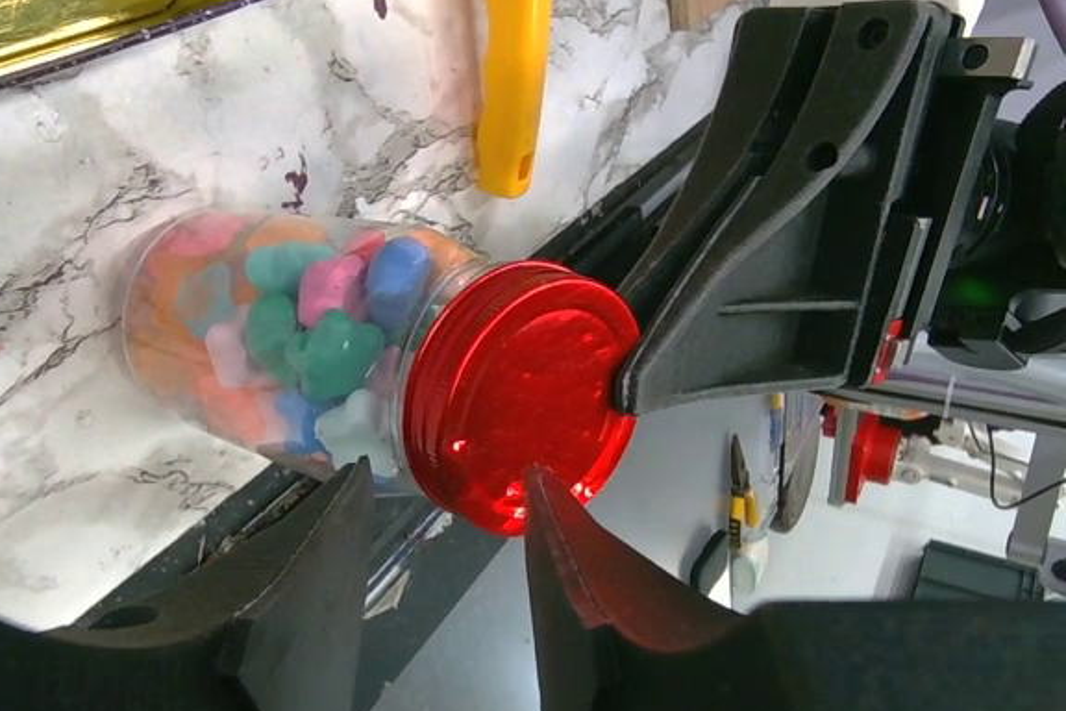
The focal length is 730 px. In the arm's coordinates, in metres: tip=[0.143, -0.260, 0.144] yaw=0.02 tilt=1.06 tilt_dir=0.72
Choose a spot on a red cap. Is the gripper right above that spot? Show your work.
Red cap: pixel (508, 393)
Spot straight below the gripper: (326, 444)
Gap right in the image ≈ 0.017 m
Gap up in the image ≈ 0.015 m
Image right, in the arm's axes = (cos(yaw), sin(yaw)) = (cos(0.02), sin(0.02)) = (1.000, 0.020)
Image up, in the arm's axes = (-sin(yaw), cos(yaw)) = (-0.020, 1.000)
Move = gap right × image right + gap up × image up = 0.017 × (1.000, 0.020) + 0.015 × (-0.020, 1.000) = (0.017, 0.015) m
Goal = tip + move = (0.143, -0.260) + (0.017, 0.015) = (0.160, -0.245) m
Length of the move = √(0.017² + 0.015²) = 0.023 m
Lined up (within 0.02 m)? 0.023 ≥ 0.02, so no
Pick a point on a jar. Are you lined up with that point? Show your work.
Jar: pixel (322, 343)
Spot straight below the gripper: (326, 444)
Gap right in the image ≈ 0.005 m
Gap up in the image ≈ 0.023 m
Image right, in the arm's axes = (cos(yaw), sin(yaw)) = (cos(0.02), sin(0.02)) = (1.000, 0.020)
Image up, in the arm's axes = (-sin(yaw), cos(yaw)) = (-0.020, 1.000)
Move = gap right × image right + gap up × image up = 0.005 × (1.000, 0.020) + 0.023 × (-0.020, 1.000) = (0.005, 0.023) m
Goal = tip + move = (0.143, -0.260) + (0.005, 0.023) = (0.148, -0.237) m
Length of the move = √(0.005² + 0.023²) = 0.024 m
Lined up (within 0.02 m)? 0.024 ≥ 0.02, so no
